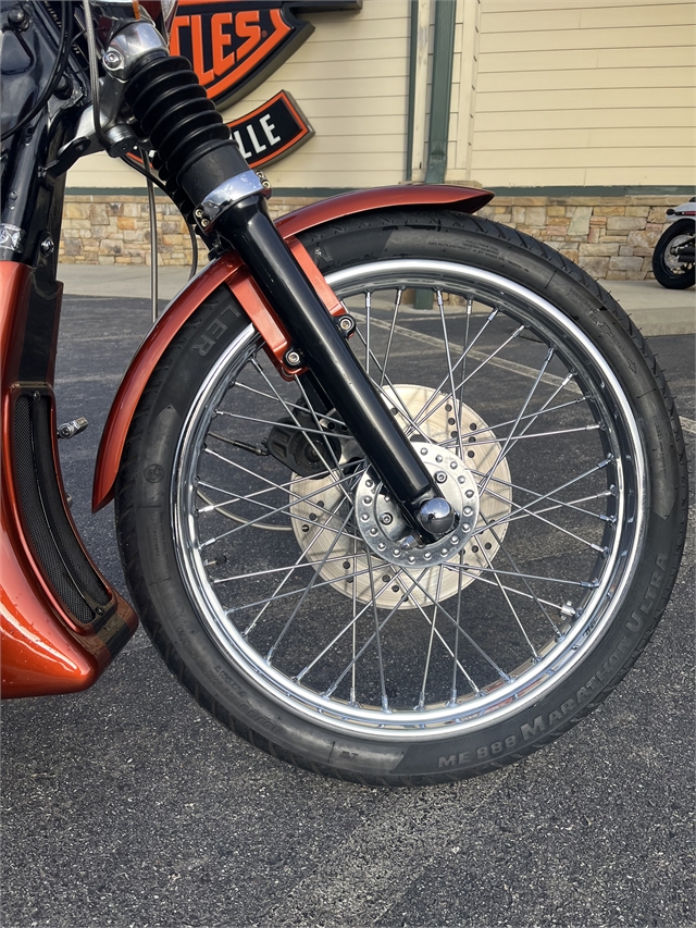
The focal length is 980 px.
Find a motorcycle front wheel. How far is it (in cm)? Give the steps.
Location: (325, 524)
Opposite edges: (182, 681), (638, 337)
Size in the image = √((638 − 182)² + (681 − 337)²) = 571 px
Actual size ≈ 66.9 cm
Depth = focal length × actual size ÷ size in the image = 980 × 66.9 ÷ 571 = 114.8 cm
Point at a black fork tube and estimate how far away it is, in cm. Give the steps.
Location: (327, 354)
Opposite edges: (236, 207), (432, 540)
Size in the image = √((432 − 236)² + (540 − 207)²) = 386 px
Actual size ≈ 41.1 cm
Depth = focal length × actual size ÷ size in the image = 980 × 41.1 ÷ 386 = 104.3 cm
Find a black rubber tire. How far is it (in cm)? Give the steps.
Location: (163, 558)
Opposite edges: (176, 676), (637, 332)
Size in the image = √((637 − 176)² + (676 − 332)²) = 575 px
Actual size ≈ 63.2 cm
Depth = focal length × actual size ÷ size in the image = 980 × 63.2 ÷ 575 = 107.7 cm
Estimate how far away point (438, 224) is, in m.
1.064
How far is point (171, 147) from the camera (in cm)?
101.5
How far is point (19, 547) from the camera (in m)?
1.025
